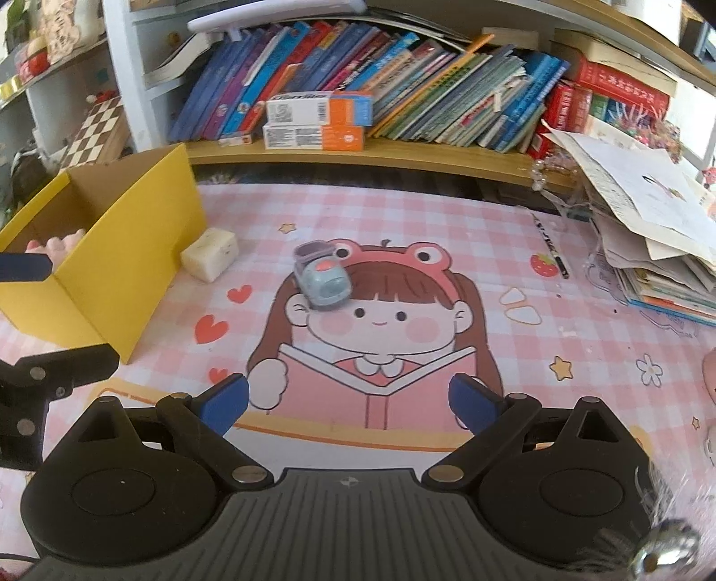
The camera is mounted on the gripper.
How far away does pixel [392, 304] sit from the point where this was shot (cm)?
31.1 cm
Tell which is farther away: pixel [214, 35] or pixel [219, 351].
Pixel [214, 35]
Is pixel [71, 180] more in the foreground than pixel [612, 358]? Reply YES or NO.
NO
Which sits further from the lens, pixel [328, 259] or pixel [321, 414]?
Pixel [328, 259]
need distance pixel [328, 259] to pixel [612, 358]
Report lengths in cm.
30.3 cm
